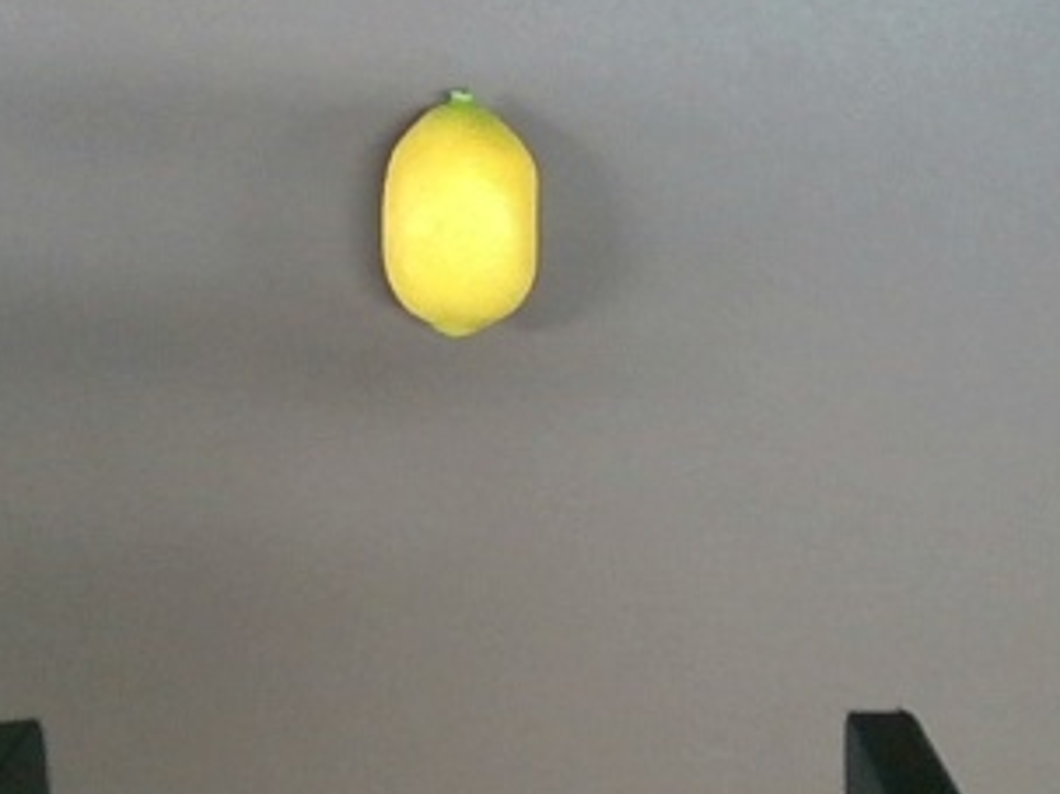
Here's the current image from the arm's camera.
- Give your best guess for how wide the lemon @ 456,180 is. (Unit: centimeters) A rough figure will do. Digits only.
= 6
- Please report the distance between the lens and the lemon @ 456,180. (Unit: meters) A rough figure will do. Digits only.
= 0.49
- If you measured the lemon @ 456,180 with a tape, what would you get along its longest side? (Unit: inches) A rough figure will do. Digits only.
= 4
